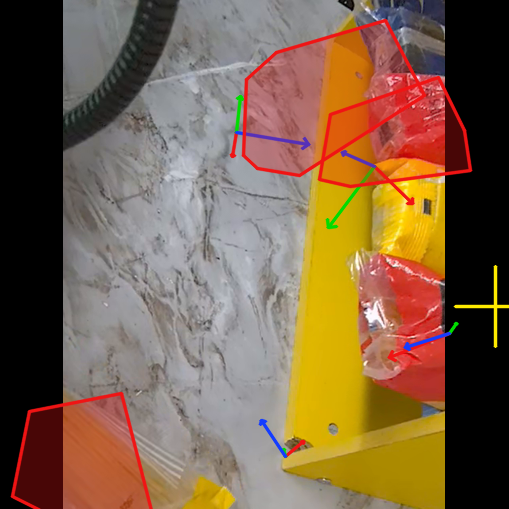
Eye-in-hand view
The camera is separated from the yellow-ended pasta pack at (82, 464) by 0.276 m.
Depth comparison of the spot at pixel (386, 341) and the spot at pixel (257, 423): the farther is the spot at pixel (257, 423).
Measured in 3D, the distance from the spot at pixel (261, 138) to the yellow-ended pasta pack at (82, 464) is 0.385 m.
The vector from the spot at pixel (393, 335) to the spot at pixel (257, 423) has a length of 0.168 m.
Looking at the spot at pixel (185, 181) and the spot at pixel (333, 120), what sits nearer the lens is the spot at pixel (185, 181).
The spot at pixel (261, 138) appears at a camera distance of 0.576 m.
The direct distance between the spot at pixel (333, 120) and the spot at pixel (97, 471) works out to 0.461 m.
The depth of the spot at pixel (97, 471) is 0.278 m.
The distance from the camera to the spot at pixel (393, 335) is 0.286 m.
